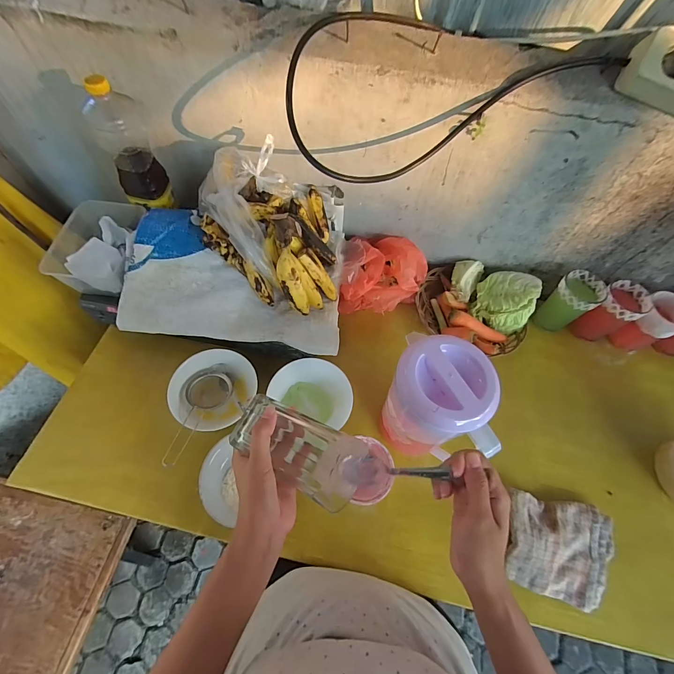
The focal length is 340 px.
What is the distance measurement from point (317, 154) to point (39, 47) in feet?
1.502

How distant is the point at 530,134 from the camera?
1.633 ft

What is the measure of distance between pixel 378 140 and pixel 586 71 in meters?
0.279

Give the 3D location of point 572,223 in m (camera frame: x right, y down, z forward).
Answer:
(0.420, -0.201, 0.612)

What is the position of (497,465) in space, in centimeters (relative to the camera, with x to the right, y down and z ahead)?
(28.6, 22.9, 61.3)

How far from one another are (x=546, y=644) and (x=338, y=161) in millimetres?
1467

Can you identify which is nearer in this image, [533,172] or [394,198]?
[533,172]

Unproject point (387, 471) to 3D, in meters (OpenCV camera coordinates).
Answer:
(0.048, 0.128, 0.329)

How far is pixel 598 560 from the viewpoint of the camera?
51.8 centimetres

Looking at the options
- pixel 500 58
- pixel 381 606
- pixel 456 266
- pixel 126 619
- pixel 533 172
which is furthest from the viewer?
pixel 126 619

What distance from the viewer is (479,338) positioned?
684 millimetres

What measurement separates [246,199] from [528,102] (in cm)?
43.7

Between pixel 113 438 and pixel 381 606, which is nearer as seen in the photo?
pixel 381 606

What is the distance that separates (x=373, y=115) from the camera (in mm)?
523

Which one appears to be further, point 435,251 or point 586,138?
point 435,251

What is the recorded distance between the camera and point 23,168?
78.5 cm

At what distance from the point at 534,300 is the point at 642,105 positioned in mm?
320

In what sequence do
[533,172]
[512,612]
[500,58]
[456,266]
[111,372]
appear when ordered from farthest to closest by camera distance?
[456,266], [111,372], [533,172], [500,58], [512,612]

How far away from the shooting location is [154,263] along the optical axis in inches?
22.13

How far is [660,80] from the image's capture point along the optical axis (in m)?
0.409

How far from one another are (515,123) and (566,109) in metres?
0.061

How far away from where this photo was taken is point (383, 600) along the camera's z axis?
1.284 ft

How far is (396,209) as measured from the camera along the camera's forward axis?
2.192ft
